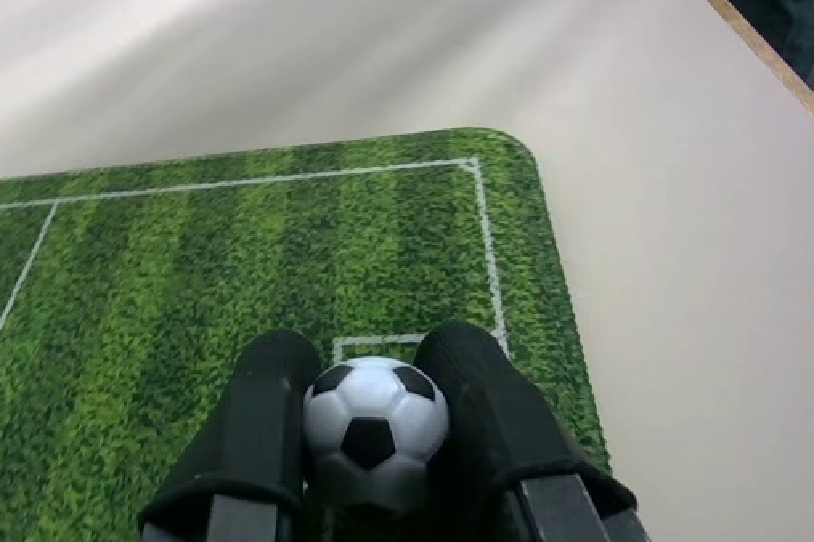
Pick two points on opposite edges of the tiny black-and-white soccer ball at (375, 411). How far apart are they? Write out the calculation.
Actual span ≈ 1.8 cm
Edges: (364, 502), (383, 358)
Span in the image = √((383 − 364)² + (502 − 358)²) = 145 px
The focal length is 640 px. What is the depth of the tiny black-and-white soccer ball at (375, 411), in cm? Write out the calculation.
Depth = focal length × actual span ÷ span in the image = 640 × 1.8 ÷ 145 = 7.9 cm
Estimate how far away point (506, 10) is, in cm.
18.5
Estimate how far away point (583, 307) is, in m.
0.11
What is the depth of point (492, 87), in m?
0.16
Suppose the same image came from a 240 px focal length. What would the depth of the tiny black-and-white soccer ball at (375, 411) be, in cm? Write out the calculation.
Depth = focal length × actual span ÷ span in the image = 240 × 1.8 ÷ 145 = 3.0 cm
